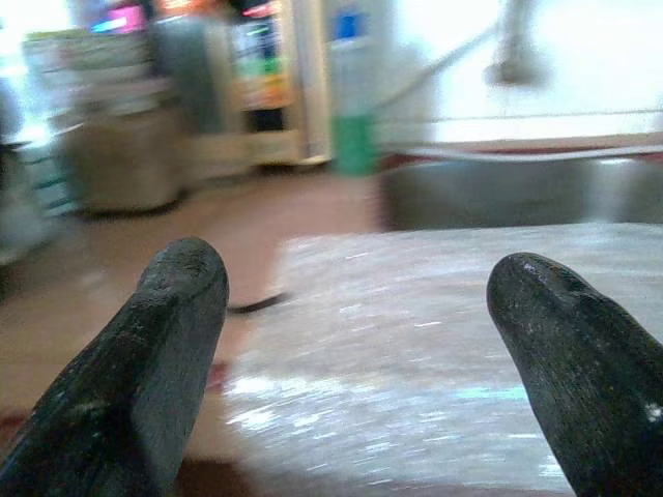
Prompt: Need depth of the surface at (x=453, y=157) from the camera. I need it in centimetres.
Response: I'd say 65.1 cm.

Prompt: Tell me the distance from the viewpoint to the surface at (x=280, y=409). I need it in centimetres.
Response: Somewhere near 24.5 cm.

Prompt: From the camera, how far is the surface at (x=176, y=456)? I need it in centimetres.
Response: Approximately 7.3 cm.

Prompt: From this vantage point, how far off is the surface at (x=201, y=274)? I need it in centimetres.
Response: I'd say 8.8 cm.

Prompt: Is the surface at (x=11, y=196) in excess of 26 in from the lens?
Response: Nope

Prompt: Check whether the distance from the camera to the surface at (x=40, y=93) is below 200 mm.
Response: Nope

